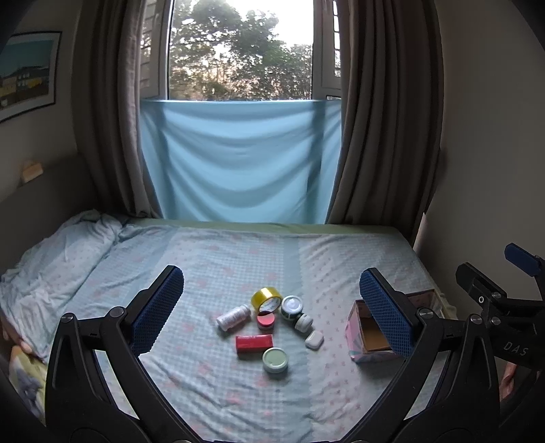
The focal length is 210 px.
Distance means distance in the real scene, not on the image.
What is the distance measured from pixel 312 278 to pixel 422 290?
462mm

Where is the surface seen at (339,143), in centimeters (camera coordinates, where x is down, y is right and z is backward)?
(-37.4, 38.2, -109.1)

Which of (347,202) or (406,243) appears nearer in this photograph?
(406,243)

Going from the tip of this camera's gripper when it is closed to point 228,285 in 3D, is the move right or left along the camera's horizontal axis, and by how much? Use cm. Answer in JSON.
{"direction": "left", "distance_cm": 15.8}

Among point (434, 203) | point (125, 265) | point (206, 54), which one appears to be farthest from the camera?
point (206, 54)

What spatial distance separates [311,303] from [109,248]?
972 millimetres

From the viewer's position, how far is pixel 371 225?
1079mm

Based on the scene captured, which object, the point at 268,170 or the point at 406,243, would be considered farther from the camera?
the point at 268,170

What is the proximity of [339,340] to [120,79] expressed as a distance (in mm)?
1534

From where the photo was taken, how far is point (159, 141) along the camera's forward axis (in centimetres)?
110.4

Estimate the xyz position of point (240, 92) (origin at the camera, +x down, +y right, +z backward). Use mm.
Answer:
(-708, -188, -1109)

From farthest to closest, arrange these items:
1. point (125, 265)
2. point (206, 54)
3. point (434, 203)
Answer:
1. point (206, 54)
2. point (434, 203)
3. point (125, 265)

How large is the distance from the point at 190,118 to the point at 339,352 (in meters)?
1.280

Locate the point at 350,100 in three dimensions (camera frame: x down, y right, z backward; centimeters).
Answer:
(-53.9, 38.6, -87.0)

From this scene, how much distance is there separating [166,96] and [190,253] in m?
0.982

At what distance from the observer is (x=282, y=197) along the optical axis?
1235mm

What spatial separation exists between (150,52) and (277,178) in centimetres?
124.0

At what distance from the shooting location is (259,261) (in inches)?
33.41

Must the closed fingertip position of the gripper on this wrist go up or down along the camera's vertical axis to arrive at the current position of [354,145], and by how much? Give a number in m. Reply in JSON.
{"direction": "up", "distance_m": 0.355}

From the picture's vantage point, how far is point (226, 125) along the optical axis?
1.070 m

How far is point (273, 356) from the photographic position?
1.497ft

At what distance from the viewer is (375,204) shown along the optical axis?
103.4 centimetres

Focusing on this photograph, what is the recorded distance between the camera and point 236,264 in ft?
2.714

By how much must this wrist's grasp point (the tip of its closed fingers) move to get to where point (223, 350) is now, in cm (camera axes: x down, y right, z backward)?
(36.1, -13.5, -35.8)

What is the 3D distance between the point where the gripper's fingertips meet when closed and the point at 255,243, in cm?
82.8

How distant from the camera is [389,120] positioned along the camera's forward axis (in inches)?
32.44

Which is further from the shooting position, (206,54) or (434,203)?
(206,54)
